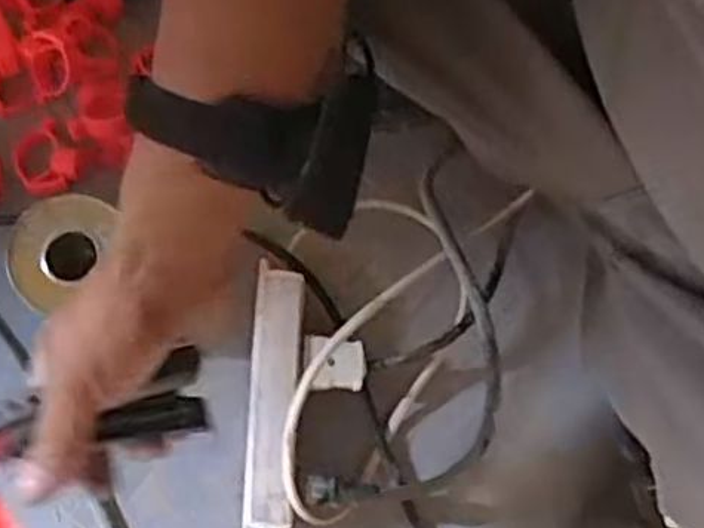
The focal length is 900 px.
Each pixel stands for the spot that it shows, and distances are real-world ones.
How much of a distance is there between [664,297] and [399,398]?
0.831ft

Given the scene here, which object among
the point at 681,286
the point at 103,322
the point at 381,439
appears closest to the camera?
the point at 103,322

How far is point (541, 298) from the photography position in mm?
698

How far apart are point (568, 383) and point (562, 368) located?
11 millimetres

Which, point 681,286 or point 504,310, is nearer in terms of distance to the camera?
point 681,286

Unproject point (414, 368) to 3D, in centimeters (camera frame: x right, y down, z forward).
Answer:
(4.0, 7.2, 64.6)

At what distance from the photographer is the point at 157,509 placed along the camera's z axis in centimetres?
60.8

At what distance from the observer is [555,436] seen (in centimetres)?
68.0

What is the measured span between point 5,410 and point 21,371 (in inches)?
10.77

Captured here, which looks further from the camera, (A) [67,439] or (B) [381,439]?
(B) [381,439]

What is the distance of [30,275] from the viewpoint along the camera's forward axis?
1.775ft

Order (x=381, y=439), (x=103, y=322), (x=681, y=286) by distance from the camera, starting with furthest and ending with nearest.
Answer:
(x=381, y=439) > (x=681, y=286) > (x=103, y=322)

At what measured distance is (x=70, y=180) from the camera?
65.7cm

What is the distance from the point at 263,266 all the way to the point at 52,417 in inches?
10.97

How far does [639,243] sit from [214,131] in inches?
8.09

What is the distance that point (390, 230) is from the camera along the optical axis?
66.5 centimetres

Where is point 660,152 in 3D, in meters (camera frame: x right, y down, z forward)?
(0.115, -0.043, 0.369)

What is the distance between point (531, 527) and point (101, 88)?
1.443ft

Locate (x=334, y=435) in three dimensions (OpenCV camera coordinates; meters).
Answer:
(-0.014, 0.117, 0.631)

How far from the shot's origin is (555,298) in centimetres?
69.7

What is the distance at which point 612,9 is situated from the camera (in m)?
0.365

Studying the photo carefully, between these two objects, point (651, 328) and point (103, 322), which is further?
point (651, 328)

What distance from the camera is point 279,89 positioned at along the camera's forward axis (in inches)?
14.48
